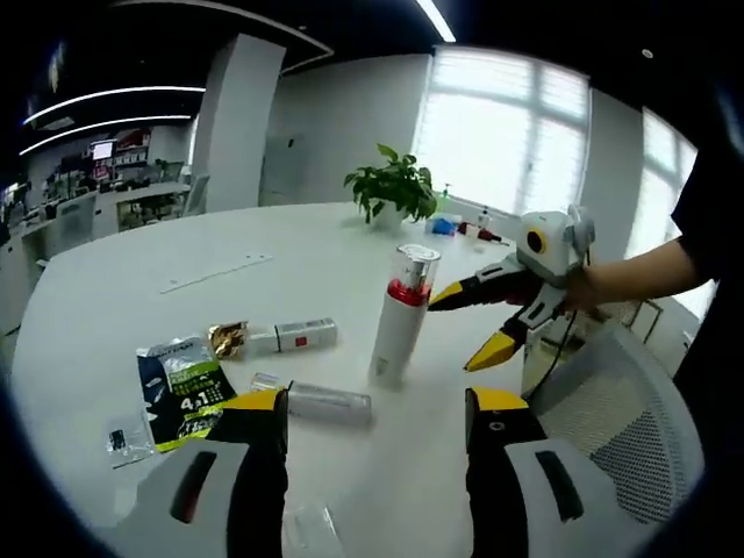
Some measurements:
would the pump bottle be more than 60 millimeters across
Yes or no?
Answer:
no
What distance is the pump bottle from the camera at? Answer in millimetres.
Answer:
about 236 millimeters
